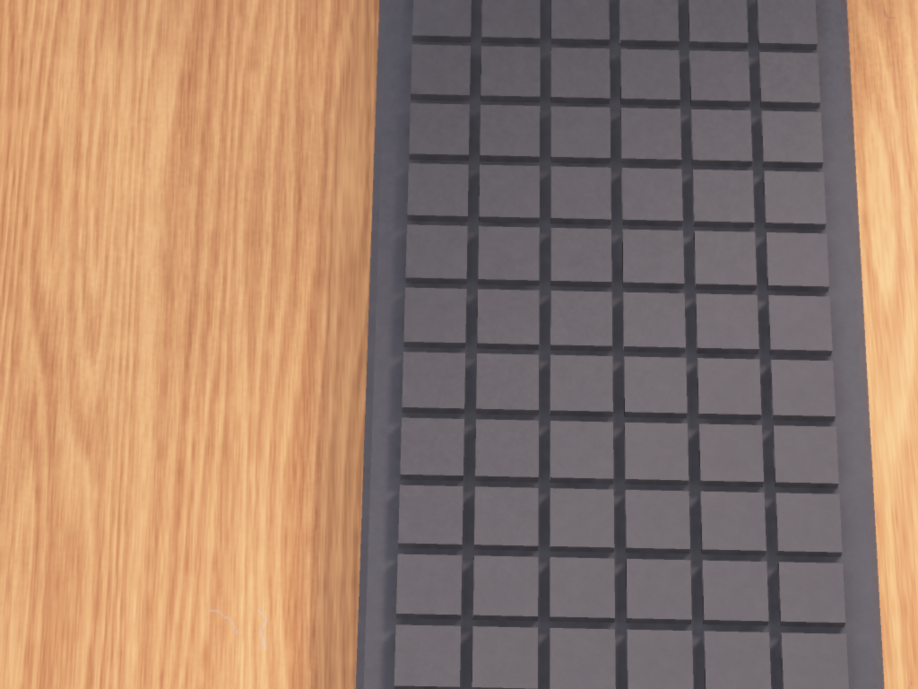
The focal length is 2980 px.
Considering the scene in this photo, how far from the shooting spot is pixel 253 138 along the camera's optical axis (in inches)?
32.25

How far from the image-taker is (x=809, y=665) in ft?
2.396

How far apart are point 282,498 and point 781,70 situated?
0.181 m

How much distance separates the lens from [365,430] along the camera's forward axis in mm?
764

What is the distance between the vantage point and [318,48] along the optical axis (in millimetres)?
833

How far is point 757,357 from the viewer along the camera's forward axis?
0.773 metres

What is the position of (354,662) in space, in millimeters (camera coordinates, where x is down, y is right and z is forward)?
(80, -26, 747)

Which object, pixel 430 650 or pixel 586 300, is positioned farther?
pixel 586 300

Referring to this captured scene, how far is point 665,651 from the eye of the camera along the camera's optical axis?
731mm

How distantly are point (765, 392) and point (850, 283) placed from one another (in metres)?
0.040

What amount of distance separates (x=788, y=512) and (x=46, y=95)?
0.238m

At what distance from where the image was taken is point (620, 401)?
2.516 ft

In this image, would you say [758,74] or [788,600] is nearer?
[788,600]

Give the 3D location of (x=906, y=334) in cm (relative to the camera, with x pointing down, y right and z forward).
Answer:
(-0.3, 11.9, 79.3)

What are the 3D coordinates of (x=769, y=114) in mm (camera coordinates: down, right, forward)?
(-62, 84, 805)

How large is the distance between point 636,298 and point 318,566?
10.8cm

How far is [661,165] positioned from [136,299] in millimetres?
145

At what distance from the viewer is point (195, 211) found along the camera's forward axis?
2.651ft

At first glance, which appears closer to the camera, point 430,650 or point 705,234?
point 430,650

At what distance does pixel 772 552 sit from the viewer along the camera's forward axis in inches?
29.43

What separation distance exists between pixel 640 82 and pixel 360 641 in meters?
0.178
